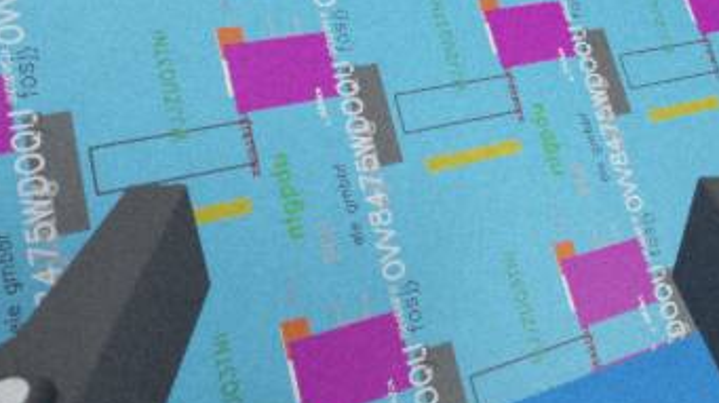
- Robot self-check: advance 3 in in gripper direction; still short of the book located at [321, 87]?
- nope
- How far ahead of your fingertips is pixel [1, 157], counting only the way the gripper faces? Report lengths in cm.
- 2.6 cm
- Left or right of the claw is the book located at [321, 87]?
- left
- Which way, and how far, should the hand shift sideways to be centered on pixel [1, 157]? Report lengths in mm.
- left by 86 mm
